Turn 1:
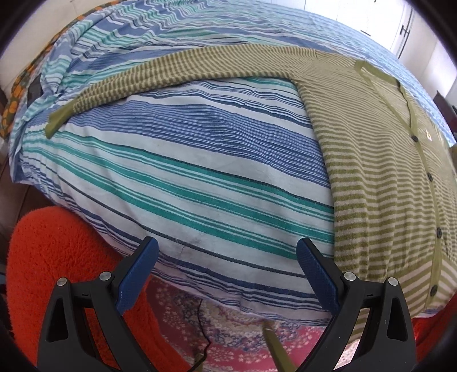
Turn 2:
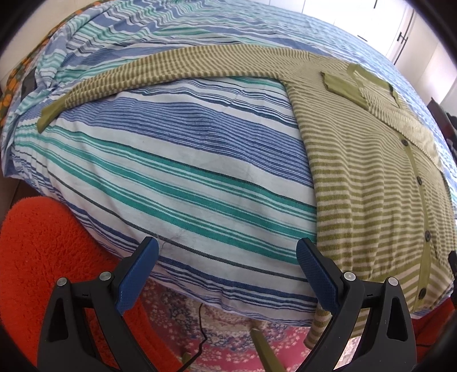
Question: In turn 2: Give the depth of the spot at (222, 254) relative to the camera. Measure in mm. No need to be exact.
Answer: ~119mm.

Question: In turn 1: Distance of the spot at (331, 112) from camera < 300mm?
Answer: Yes.

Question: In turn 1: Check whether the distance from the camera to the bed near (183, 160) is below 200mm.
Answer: Yes.

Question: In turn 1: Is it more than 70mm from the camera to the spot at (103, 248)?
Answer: Yes.

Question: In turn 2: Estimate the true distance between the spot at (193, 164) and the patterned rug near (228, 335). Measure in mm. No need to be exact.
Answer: ~581mm.

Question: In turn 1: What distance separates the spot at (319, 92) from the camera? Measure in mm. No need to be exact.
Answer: ~188mm.

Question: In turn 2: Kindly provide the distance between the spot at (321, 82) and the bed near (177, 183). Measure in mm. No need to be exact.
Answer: ~282mm.

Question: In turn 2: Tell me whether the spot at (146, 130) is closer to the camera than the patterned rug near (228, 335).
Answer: Yes.

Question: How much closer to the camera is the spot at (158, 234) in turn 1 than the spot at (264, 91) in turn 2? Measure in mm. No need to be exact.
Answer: 69mm.

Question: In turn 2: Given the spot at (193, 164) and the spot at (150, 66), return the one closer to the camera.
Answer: The spot at (193, 164).

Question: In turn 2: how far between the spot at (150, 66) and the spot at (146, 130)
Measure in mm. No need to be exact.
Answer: ~158mm.

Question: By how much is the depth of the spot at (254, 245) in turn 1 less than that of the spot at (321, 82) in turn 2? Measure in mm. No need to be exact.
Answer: 107mm.

